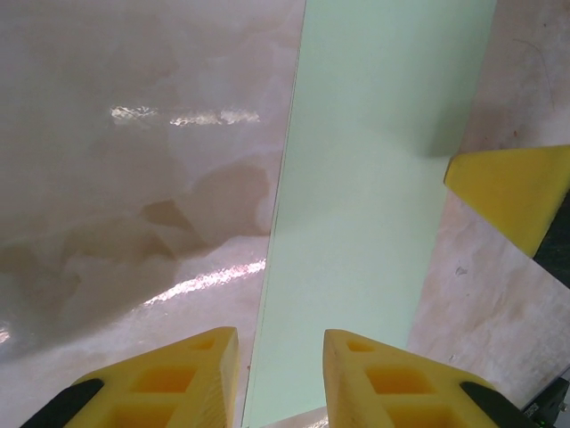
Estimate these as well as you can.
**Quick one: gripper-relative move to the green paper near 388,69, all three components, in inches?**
Right 1.5 inches, then up 2.5 inches, then forward 2.8 inches

